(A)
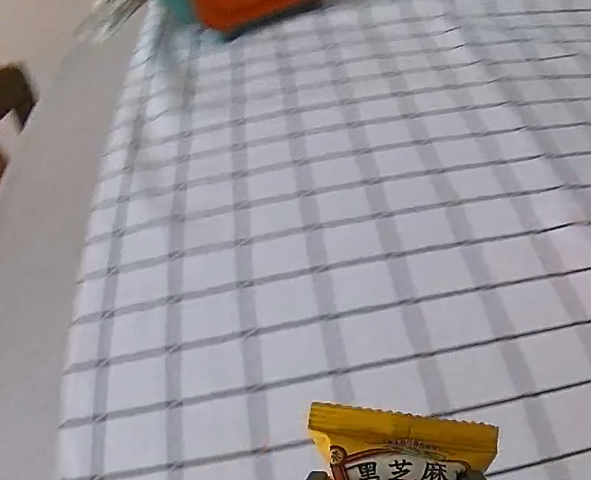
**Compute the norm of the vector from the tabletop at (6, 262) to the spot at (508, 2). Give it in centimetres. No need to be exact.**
58

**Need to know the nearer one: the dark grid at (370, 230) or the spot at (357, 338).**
spot at (357, 338)

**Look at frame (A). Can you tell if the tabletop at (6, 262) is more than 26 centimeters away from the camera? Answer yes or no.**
yes

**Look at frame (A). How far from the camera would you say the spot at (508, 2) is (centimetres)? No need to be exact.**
62

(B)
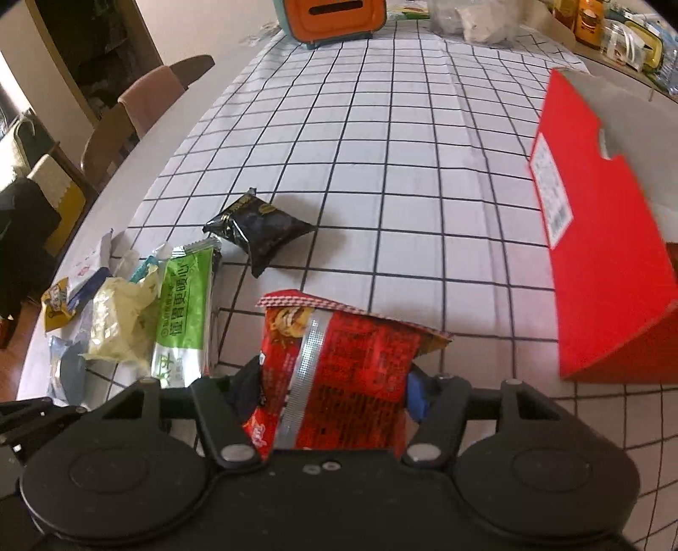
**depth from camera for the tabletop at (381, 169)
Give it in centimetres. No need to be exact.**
26

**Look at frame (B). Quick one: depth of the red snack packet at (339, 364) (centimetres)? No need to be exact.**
12

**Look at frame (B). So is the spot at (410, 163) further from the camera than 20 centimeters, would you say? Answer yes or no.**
yes

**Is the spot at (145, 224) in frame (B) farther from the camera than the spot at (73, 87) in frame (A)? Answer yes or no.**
no

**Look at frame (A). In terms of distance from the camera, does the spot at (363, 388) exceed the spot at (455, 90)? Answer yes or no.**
no

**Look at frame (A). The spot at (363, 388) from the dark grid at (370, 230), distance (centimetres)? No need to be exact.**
12

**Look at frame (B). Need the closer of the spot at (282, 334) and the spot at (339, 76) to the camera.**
spot at (282, 334)

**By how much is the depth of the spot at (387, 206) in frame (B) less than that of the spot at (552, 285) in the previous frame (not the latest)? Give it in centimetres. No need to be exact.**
9

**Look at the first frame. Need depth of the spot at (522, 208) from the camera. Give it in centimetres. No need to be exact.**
38

